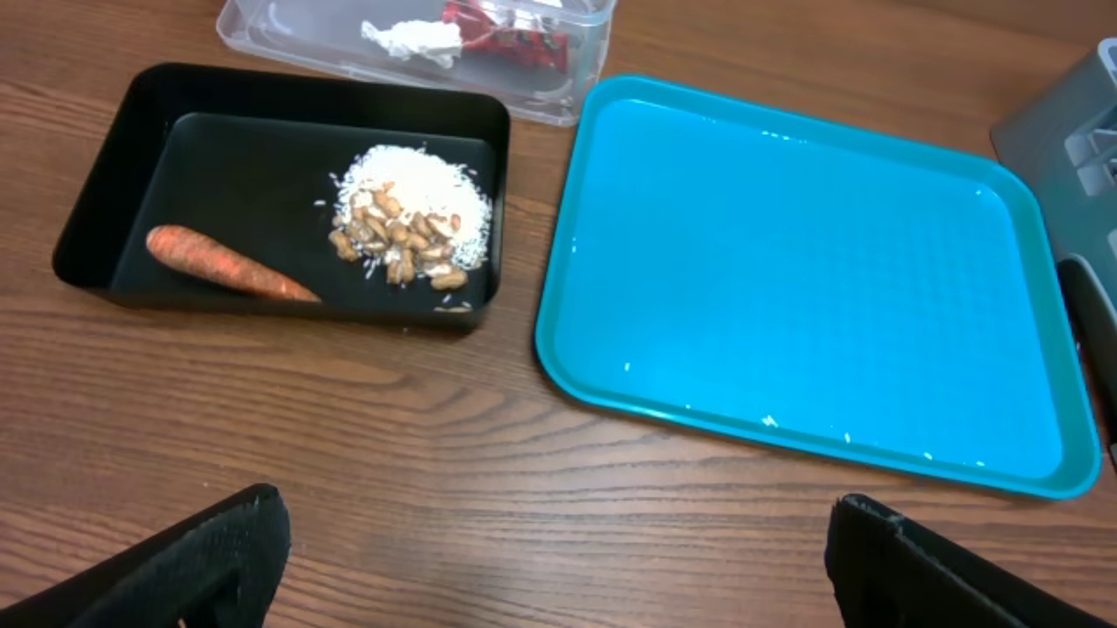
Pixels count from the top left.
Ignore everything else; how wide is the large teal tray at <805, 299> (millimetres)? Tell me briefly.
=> Best guess: 414 millimetres.
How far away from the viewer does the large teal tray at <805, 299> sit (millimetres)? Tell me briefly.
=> Approximately 443 millimetres.
